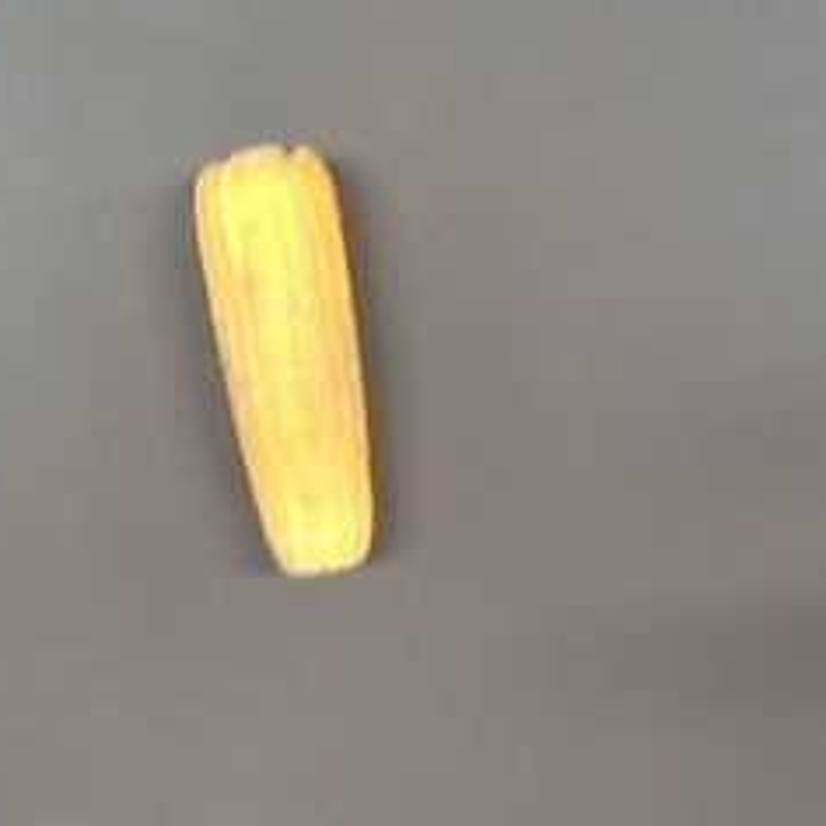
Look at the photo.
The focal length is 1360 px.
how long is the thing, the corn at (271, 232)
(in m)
0.157 meters
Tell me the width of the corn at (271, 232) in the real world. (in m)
0.048 meters
